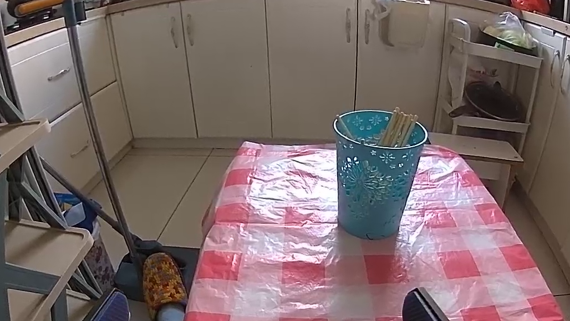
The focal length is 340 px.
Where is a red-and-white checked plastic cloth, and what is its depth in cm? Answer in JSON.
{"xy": [294, 301], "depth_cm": 40.2}
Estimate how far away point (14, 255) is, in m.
0.378
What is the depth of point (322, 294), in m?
0.410
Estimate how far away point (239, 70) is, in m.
1.420
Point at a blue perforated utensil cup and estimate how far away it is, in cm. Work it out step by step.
Location: (375, 178)
Endpoints: (337, 174), (415, 174)
Size in the image = 415 - 337 = 78 px
Physical size ~ 10.7 cm
Distance from the camera = focal length * physical size / size in the image = 340 * 10.7 / 78 = 46.6 cm
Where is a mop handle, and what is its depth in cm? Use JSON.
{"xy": [70, 10], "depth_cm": 48.0}
